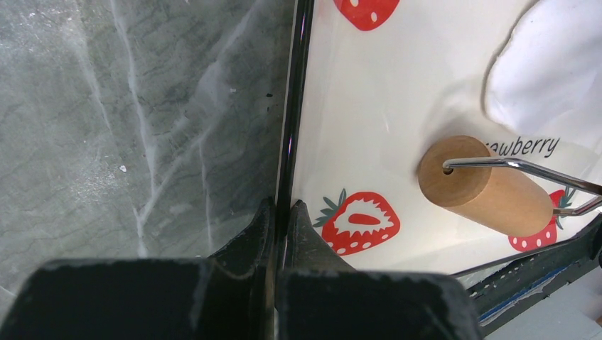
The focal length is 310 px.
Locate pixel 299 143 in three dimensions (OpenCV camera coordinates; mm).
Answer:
(-1, -12, 142)

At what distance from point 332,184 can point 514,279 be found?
30.2cm

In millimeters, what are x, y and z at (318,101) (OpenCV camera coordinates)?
(8, -30, 136)

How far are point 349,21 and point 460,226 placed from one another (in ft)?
0.58

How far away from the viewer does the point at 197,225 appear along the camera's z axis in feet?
0.47

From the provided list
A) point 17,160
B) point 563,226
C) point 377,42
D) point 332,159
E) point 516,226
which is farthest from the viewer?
point 563,226

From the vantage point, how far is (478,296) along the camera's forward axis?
31.6cm

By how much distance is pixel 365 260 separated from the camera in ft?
0.67

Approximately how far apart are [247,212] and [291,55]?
0.08 m

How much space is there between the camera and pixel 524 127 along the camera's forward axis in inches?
7.73

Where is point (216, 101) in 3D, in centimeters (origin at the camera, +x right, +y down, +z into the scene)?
(-3.3, -2.7, 12.0)

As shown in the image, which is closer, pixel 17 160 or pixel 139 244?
pixel 17 160

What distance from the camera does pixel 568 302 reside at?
0.46 m

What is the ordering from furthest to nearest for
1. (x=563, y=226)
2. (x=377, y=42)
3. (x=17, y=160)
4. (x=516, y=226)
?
(x=563, y=226)
(x=516, y=226)
(x=377, y=42)
(x=17, y=160)

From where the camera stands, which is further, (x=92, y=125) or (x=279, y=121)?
(x=279, y=121)

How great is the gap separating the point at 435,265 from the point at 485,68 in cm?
15.2

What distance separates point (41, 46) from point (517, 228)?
242 mm

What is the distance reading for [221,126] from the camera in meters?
0.13

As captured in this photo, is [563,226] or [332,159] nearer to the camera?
[332,159]

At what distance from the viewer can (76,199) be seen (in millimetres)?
116

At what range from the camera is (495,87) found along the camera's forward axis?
0.17 meters

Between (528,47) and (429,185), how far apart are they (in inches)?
3.57

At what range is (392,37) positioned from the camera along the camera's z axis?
0.14 m
